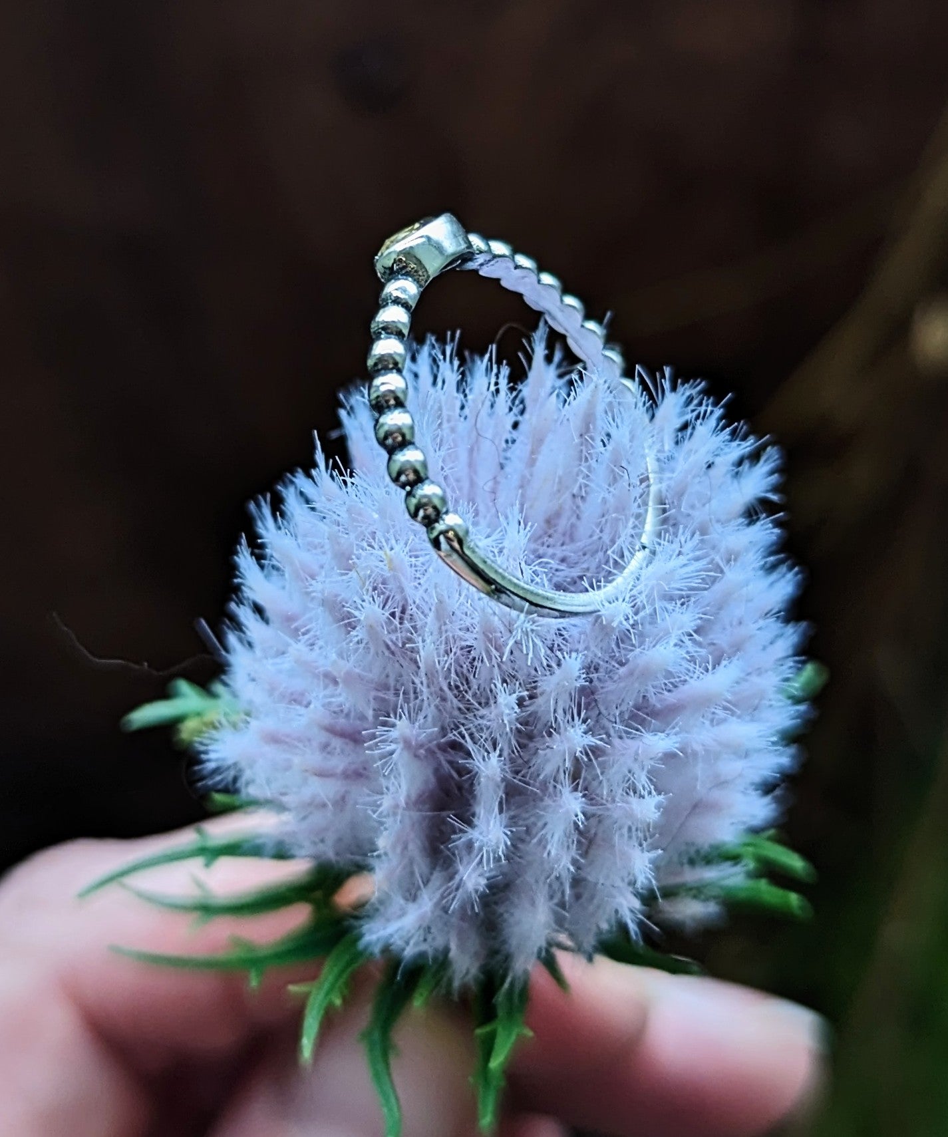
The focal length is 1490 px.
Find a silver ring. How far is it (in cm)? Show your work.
Position in the image: (398, 422)
Endpoints: (425, 221), (545, 613)
Apparent size = sqrt((545 - 425)^2 + (613 - 221)^2) = 410 px
Real size ≈ 2.1 cm
Distance = focal length * real size / apparent size = 1490 * 2.1 / 410 = 7.6 cm
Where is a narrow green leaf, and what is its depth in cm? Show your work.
Position in the image: (255, 953)
Endpoints: (116, 953), (343, 935)
Apparent size = sqrt((343 - 116)^2 + (953 - 935)^2) = 228 px
Real size ≈ 1.3 cm
Distance = focal length * real size / apparent size = 1490 * 1.3 / 228 = 8.5 cm
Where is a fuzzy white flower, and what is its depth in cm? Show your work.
Position in the image: (499, 694)
Endpoints: (362, 935), (708, 402)
Apparent size = sqrt((708 - 362)^2 + (935 - 402)^2) = 635 px
Real size ≈ 3.4 cm
Distance = focal length * real size / apparent size = 1490 * 3.4 / 635 = 8.0 cm
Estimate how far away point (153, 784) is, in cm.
11.5
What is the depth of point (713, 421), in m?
0.084
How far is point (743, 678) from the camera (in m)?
0.083
